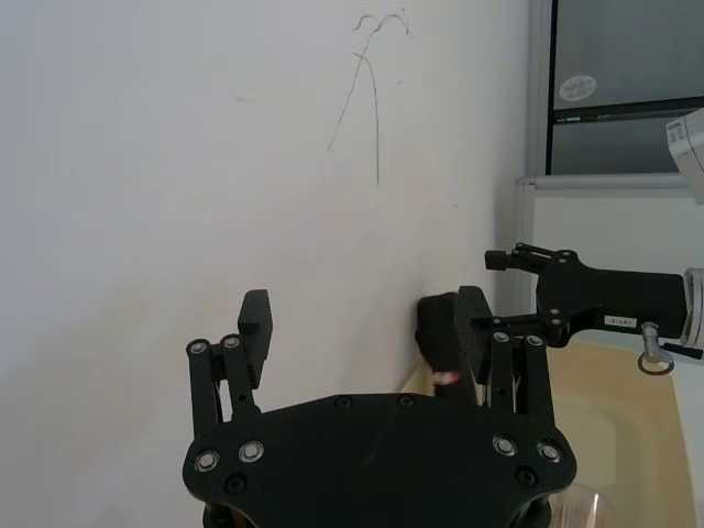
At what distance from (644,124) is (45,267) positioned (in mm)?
1210

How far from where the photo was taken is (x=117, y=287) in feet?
0.67

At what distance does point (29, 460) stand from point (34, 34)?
0.17 metres

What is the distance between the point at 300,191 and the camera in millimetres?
318

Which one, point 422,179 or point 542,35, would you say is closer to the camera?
point 422,179

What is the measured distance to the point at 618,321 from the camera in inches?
12.36

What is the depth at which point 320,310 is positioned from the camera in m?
0.37

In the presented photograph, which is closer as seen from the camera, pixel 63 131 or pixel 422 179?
pixel 63 131

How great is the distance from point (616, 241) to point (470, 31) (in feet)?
1.59

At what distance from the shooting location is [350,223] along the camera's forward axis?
1.277ft

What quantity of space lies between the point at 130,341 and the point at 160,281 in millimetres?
33

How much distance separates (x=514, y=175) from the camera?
948mm

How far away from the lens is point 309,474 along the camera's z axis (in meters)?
0.11

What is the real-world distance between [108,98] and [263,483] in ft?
0.57

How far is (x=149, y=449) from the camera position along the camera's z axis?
22.3cm

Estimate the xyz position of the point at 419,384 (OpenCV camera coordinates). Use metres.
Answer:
(0.087, 0.150, 0.546)

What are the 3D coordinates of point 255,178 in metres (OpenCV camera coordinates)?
(-0.061, -0.055, 0.276)

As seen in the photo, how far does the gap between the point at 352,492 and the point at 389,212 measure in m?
0.37

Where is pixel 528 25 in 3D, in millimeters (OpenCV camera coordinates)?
(381, -515, 921)

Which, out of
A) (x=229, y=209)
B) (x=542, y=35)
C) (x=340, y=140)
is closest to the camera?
(x=229, y=209)

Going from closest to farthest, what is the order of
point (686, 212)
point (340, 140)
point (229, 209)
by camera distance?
point (229, 209), point (340, 140), point (686, 212)

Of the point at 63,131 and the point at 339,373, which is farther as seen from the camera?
the point at 339,373

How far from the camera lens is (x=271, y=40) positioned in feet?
0.89
